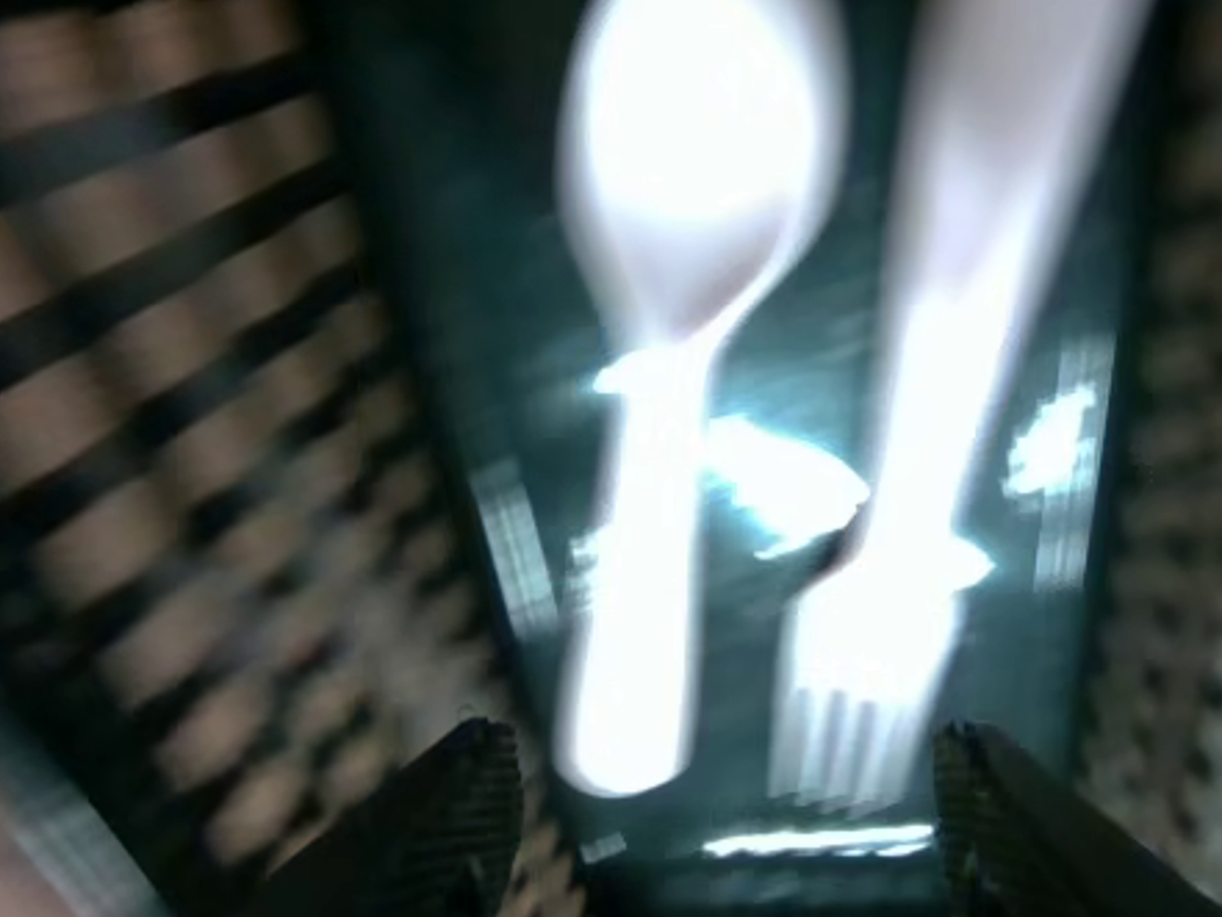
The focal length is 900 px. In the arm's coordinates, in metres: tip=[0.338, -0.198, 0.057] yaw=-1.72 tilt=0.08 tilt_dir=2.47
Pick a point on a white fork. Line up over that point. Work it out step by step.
White fork: pixel (1032, 9)
Going straight down, the gripper lands at: (725, 481)
Offset right in the picture ≈ 0.034 m
Offset up in the picture ≈ 0.070 m
Picture right, in the arm's axes = (cos(yaw), sin(yaw)) = (cos(-1.72), sin(-1.72)) = (-0.149, -0.989)
Picture up, in the arm's axes = (-sin(yaw), cos(yaw)) = (0.989, -0.149)
Move = offset right × picture right + offset up × picture up = 0.034 × (-0.149, -0.989) + 0.070 × (0.989, -0.149) = (0.064, -0.044) m
Goal = tip + move = (0.338, -0.198) + (0.064, -0.044) = (0.402, -0.242) m
Length of the move = √(0.064² + (-0.044)²) = 0.078 m
Lined up already (within 0.02 m)? 0.078 ≥ 0.02, so no
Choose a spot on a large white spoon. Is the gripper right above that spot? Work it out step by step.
Large white spoon: pixel (705, 78)
Going straight down, the gripper lands at: (725, 481)
Offset right in the picture ≈ -0.004 m
Offset up in the picture ≈ 0.061 m
Picture right, in the arm's axes = (cos(yaw), sin(yaw)) = (cos(-1.72), sin(-1.72)) = (-0.149, -0.989)
Picture up, in the arm's axes = (-sin(yaw), cos(yaw)) = (0.989, -0.149)
Move = offset right × picture right + offset up × picture up = -0.004 × (-0.149, -0.989) + 0.061 × (0.989, -0.149) = (0.061, -0.005) m
Goal = tip + move = (0.338, -0.198) + (0.061, -0.005) = (0.399, -0.203) m
Length of the move = √(0.061² + (-0.005)²) = 0.061 m
Lined up (within 0.02 m)? 0.061 ≥ 0.02, so no
